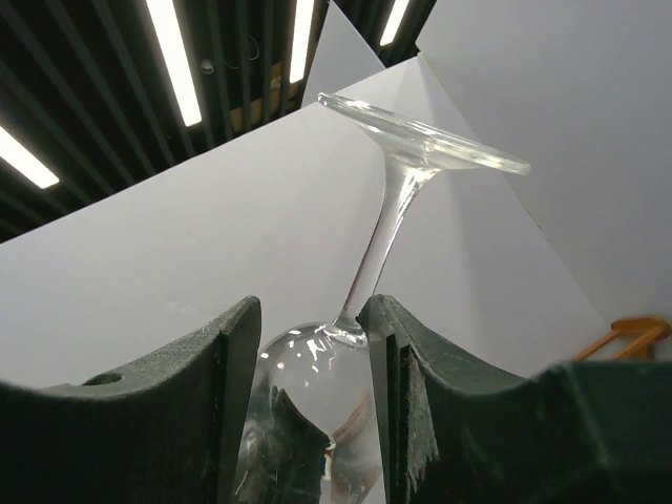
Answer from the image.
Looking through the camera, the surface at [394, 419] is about ten centimetres away.
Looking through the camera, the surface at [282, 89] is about two hundred eighty centimetres away.
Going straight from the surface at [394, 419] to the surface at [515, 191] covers eighty-one centimetres.
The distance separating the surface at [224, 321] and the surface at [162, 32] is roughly two hundred fourteen centimetres.
